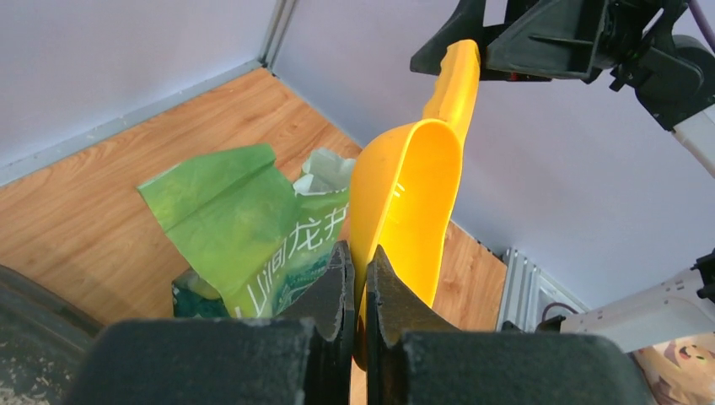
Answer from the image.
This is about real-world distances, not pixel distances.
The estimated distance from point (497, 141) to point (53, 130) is 29.1 in.
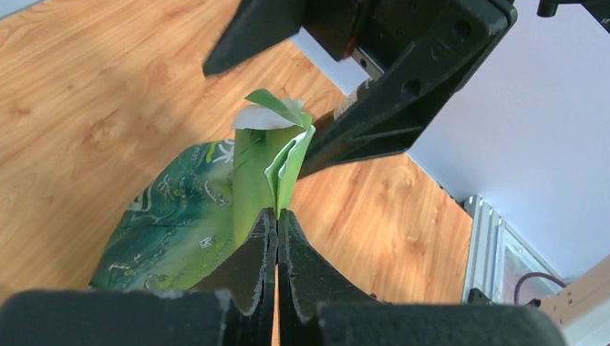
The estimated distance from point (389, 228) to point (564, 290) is 9.0 in.
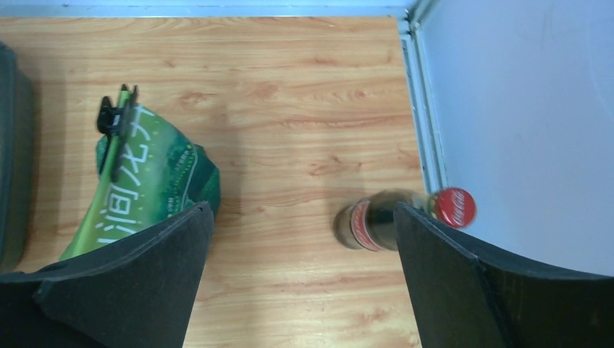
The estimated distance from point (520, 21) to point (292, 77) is 12.6 in.
